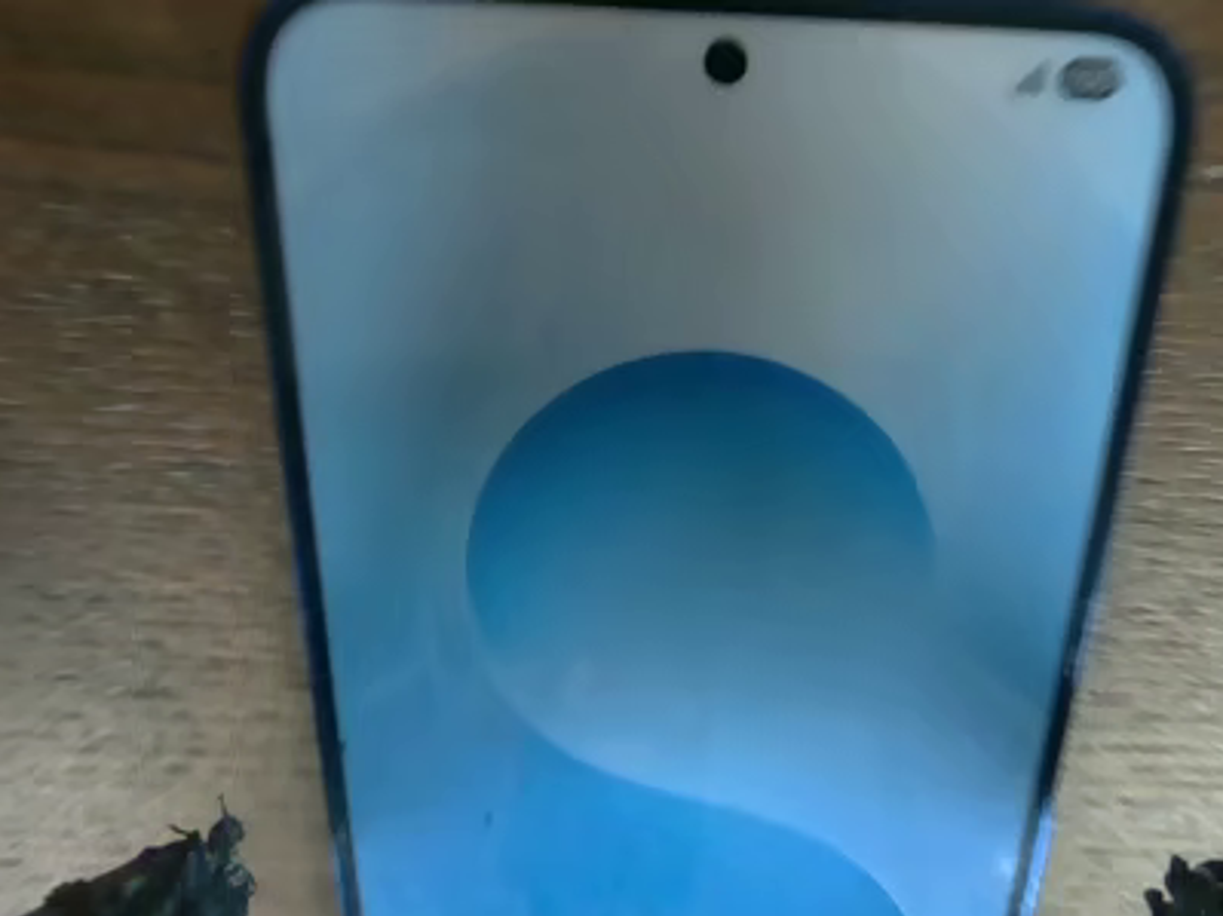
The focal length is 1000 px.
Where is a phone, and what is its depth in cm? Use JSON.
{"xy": [709, 258], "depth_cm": 9.0}
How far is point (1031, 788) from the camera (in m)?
0.115
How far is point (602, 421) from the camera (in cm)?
9.5
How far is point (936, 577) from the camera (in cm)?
10.2
